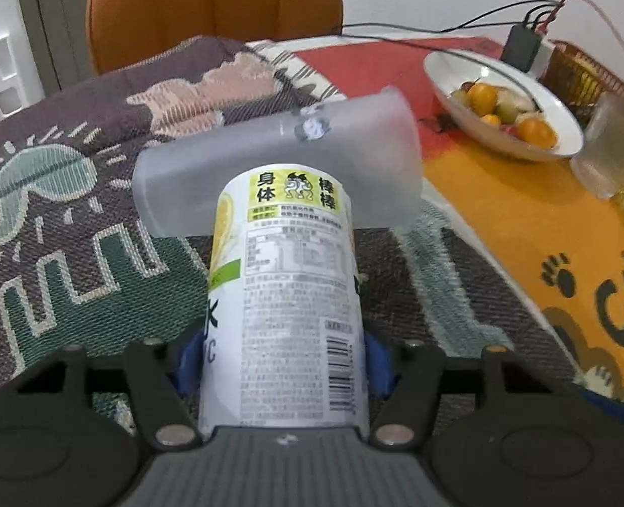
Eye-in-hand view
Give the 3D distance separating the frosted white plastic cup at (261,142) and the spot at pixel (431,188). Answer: 13.9 cm
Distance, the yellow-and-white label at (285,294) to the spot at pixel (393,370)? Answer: 4.1 cm
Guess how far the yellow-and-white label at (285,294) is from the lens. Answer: 11.6 cm
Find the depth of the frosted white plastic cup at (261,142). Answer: 18.5 cm
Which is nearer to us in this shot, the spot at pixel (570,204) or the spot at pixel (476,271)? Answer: the spot at pixel (476,271)
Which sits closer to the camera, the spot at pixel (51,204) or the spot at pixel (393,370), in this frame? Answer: the spot at pixel (393,370)
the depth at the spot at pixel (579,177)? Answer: 34.1 cm
